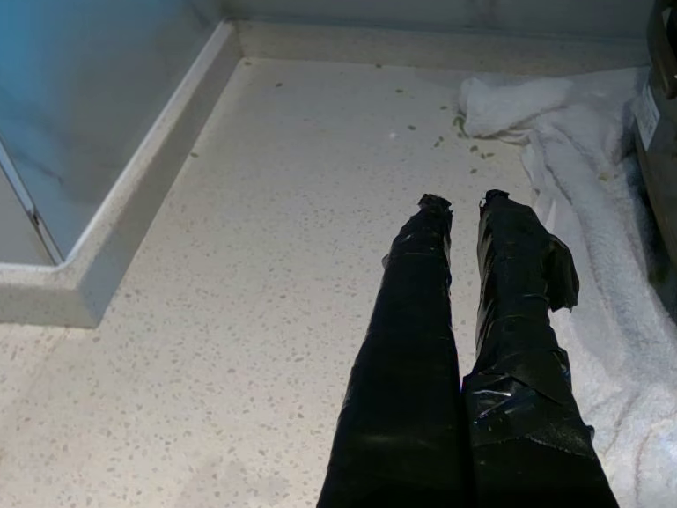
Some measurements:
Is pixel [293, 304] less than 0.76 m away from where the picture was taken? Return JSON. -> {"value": true}
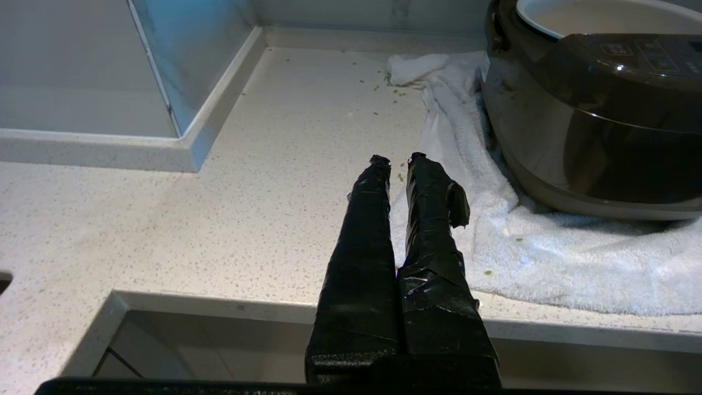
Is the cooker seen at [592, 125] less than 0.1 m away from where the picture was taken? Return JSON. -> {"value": false}
